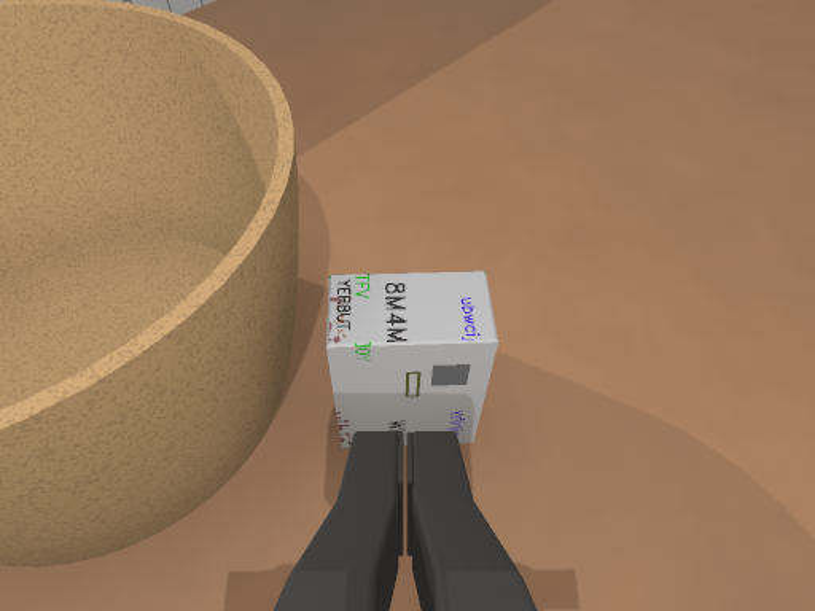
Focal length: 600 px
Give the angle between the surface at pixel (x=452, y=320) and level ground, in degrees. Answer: 0°
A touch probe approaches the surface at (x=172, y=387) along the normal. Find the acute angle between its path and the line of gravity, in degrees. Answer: 85°
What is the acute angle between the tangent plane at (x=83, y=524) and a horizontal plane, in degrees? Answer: 81°
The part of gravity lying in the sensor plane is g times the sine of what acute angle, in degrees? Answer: 38°
